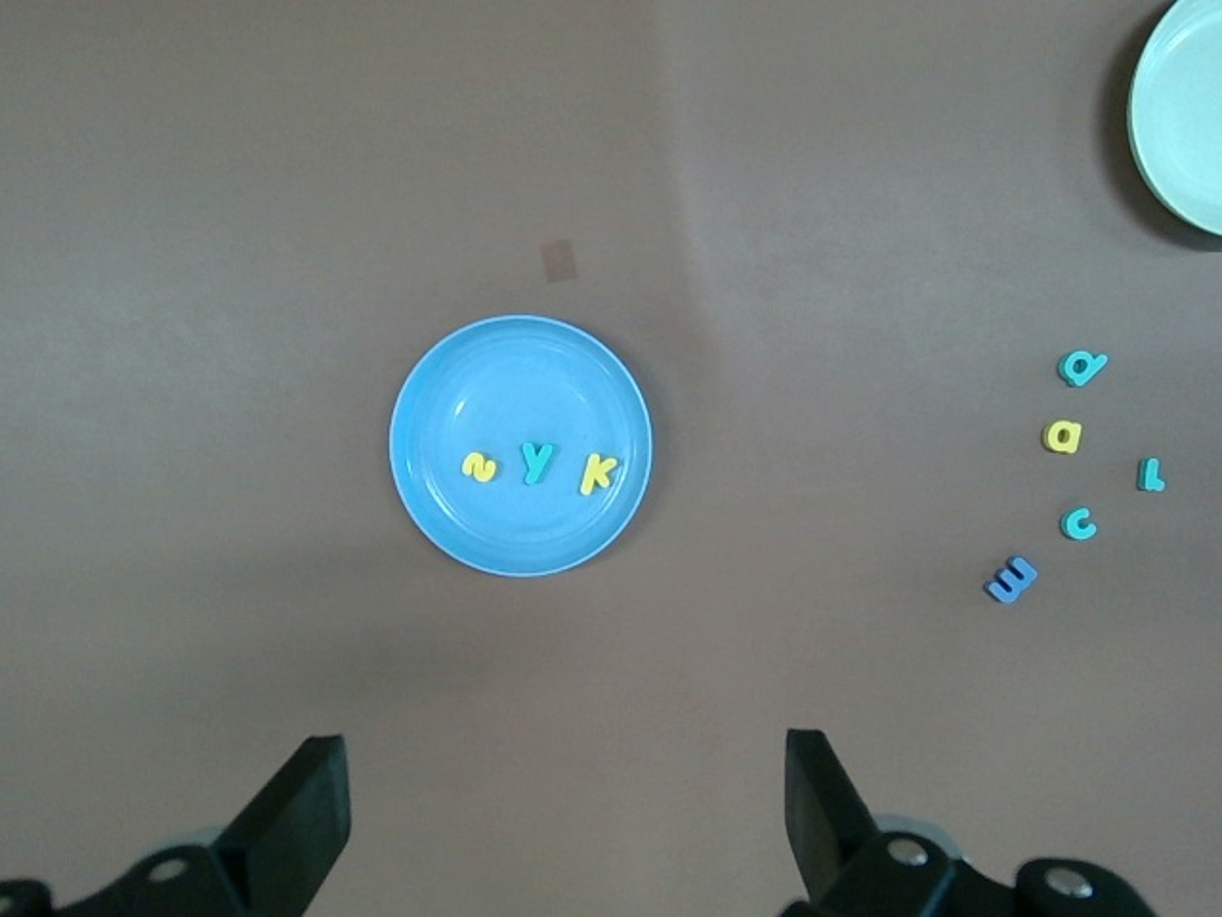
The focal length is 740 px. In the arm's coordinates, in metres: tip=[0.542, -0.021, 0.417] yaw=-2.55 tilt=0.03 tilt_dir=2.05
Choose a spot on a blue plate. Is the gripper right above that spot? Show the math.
Blue plate: pixel (516, 383)
Spot straight below the gripper: (606, 484)
Error right in the image ≈ -0.068 m
Error up in the image ≈ 0.080 m
Image right, in the arm's axes = (cos(yaw), sin(yaw)) = (cos(-2.55), sin(-2.55)) = (-0.830, -0.558)
Image up, in the arm's axes = (-sin(yaw), cos(yaw)) = (0.558, -0.830)
Move = error right × image right + error up × image up = -0.068 × (-0.830, -0.558) + 0.080 × (0.558, -0.830) = (0.101, -0.028) m
Target = tip + move = (0.542, -0.021) + (0.101, -0.028) = (0.643, -0.049) m
Length of the move = √(0.101² + (-0.028)²) = 0.105 m
Lined up (within 0.02 m)? 0.105 ≥ 0.02, so no
